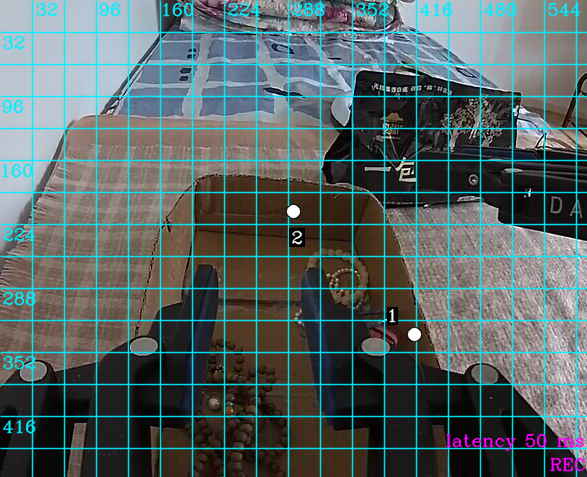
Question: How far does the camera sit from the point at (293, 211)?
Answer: 33.7 cm.

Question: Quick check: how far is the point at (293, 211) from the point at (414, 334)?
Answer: 15.9 cm.

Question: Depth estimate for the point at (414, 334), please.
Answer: 23.5 cm.

